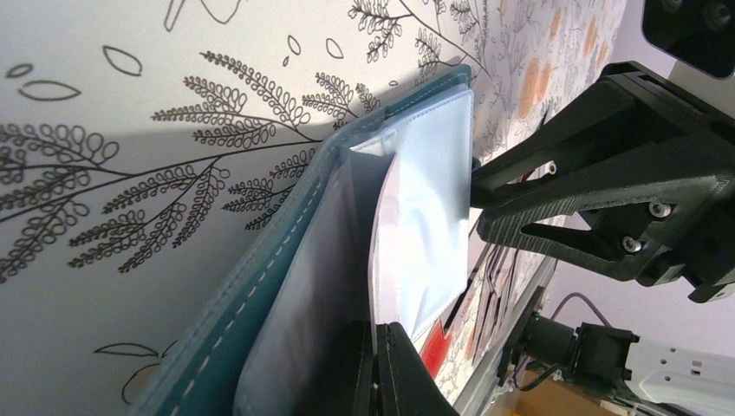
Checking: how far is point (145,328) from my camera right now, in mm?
69 mm.

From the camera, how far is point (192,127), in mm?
66 mm.

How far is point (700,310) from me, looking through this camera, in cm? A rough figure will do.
68 cm.

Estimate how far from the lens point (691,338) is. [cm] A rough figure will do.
70 cm.

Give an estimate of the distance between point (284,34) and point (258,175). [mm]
30 mm.

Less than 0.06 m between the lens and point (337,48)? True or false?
False.

